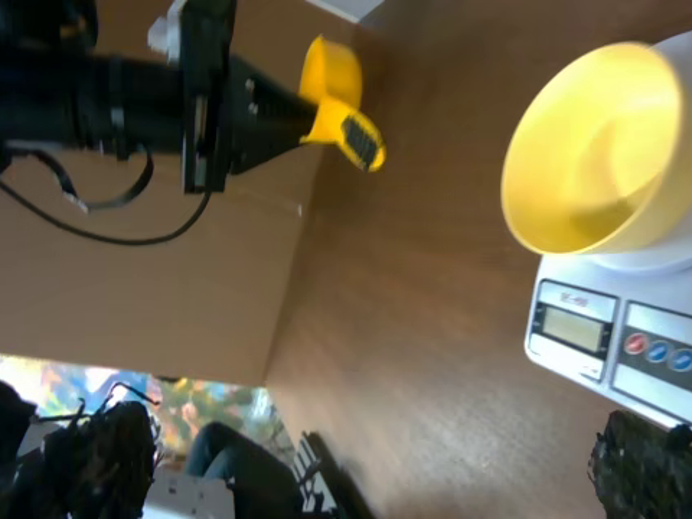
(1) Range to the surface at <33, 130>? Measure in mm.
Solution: About 265 mm.
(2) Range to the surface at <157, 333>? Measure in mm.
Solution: About 945 mm.
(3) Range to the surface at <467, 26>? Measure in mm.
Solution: About 560 mm.
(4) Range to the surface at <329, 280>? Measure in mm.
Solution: About 797 mm.
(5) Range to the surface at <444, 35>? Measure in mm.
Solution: About 612 mm.
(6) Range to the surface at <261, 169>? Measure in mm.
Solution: About 973 mm.
